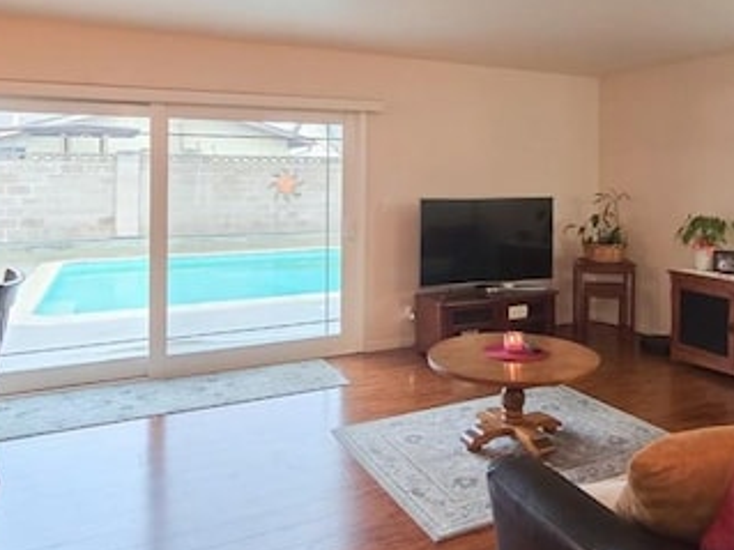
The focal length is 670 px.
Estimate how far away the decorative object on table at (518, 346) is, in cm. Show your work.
Edge pixels: (485, 350), (544, 351)
Physical span ≈ 29.5 cm
Span in pixels = sqrt((544 - 485)^2 + (351 - 350)^2) = 59 px
Depth = focal length * physical span / span in pixels = 670 * 29.5 / 59 = 335.0 cm
